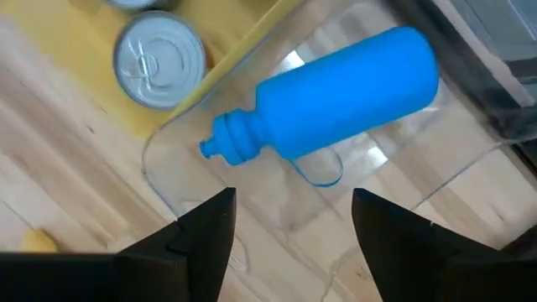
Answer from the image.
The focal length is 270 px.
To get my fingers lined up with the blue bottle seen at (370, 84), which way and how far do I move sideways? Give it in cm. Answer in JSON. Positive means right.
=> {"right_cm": 6.7}
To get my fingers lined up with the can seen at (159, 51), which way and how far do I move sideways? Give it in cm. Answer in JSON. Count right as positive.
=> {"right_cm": -11.2}
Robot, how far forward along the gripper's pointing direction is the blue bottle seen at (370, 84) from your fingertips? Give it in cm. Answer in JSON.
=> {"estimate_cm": 11.8}
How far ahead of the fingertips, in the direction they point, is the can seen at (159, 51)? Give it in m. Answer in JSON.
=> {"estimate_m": 0.171}
